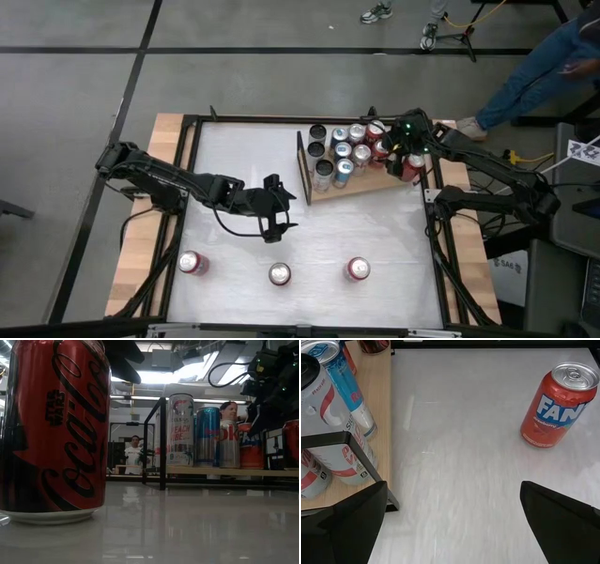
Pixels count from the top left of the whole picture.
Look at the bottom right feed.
Work out how far the gripper fingertips are from the orange Fanta can at column 556, row 405. I need it in inches. Digits only. Answer: 8.8
